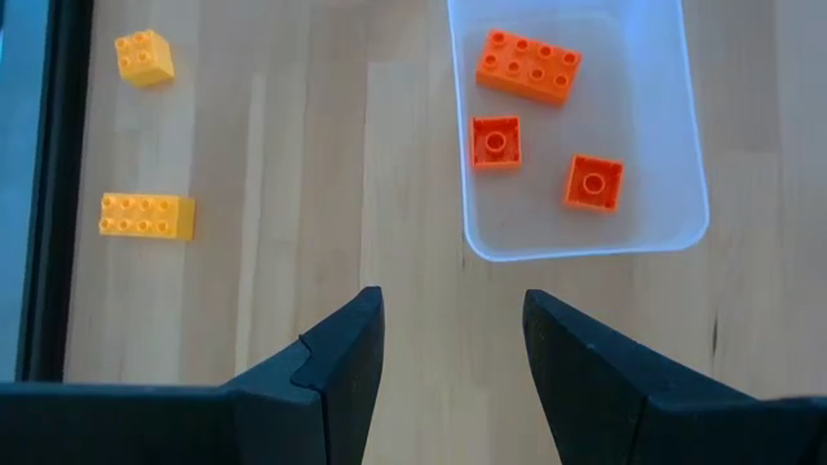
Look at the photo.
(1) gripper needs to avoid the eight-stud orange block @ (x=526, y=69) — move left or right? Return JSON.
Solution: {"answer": "left"}
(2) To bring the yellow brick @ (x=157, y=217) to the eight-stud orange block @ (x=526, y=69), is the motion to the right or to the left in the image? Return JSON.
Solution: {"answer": "right"}
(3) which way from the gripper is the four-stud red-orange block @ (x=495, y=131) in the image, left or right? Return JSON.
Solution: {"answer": "right"}
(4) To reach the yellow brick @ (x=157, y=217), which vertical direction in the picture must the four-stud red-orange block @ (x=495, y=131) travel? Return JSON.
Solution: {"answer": "down"}
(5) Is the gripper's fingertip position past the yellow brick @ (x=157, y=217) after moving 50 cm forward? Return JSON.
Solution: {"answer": true}
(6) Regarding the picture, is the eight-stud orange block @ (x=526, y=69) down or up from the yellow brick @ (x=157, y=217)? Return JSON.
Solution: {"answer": "up"}
